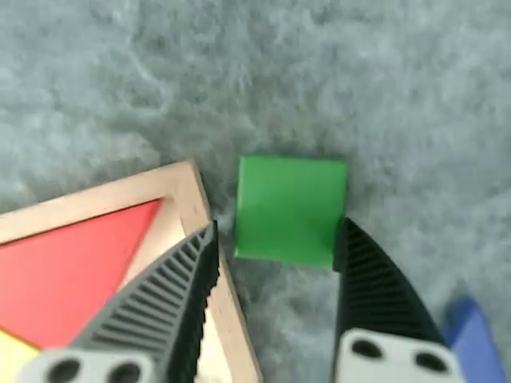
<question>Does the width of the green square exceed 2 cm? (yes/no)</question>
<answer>yes</answer>
